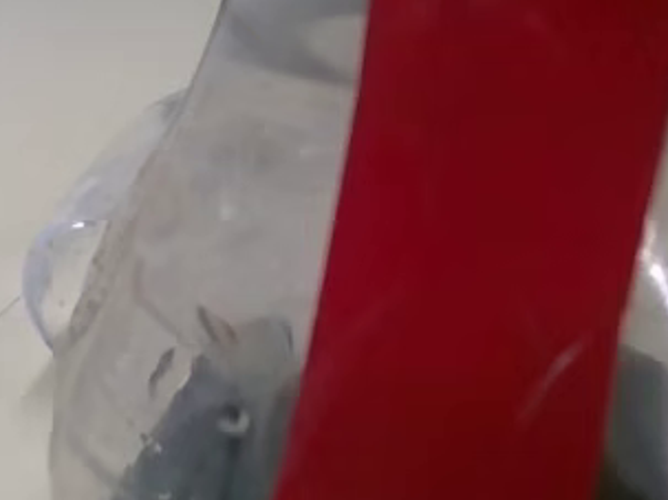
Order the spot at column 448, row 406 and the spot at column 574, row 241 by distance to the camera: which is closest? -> the spot at column 448, row 406
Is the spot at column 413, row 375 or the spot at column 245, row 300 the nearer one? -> the spot at column 413, row 375
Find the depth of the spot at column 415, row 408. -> 93 millimetres
